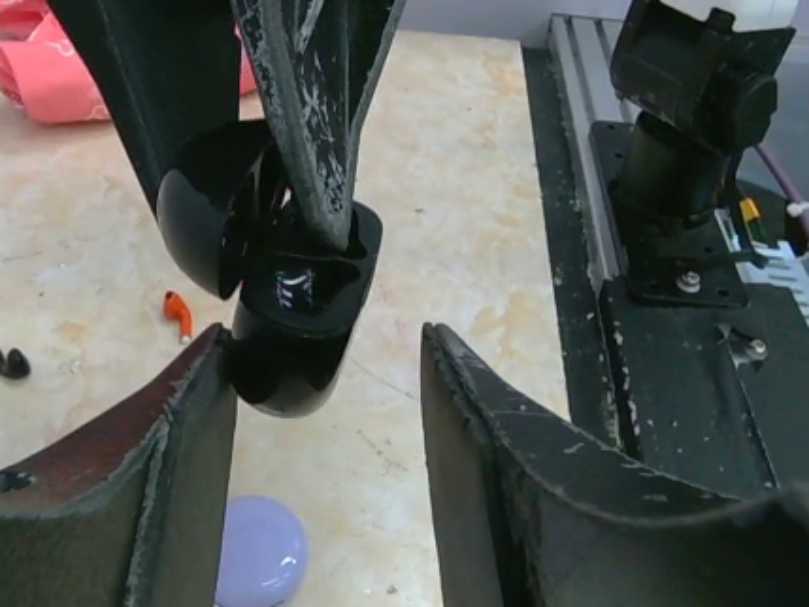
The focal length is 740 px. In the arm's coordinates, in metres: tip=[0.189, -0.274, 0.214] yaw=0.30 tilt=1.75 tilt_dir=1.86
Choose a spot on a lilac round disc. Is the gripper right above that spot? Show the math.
Lilac round disc: at (263, 566)
Spot straight below the gripper: (329, 342)
Gap right in the image ≈ -0.032 m
Gap up in the image ≈ 0.045 m (as if seen from straight overhead; perspective puts the point's pixel below the landing spot)
Image right, in the arm's axes = (cos(yaw), sin(yaw)) = (cos(0.30), sin(0.30)) = (0.955, 0.296)
Image up, in the arm's axes = (-sin(yaw), cos(yaw)) = (-0.296, 0.955)
Move = gap right × image right + gap up × image up = -0.032 × (0.955, 0.296) + 0.045 × (-0.296, 0.955) = (-0.044, 0.034) m
Goal = tip + move = (0.189, -0.274) + (-0.044, 0.034) = (0.145, -0.240) m
Length of the move = √((-0.044)² + 0.034²) = 0.056 m
Lined up (within 0.02 m)? 0.056 ≥ 0.02, so no
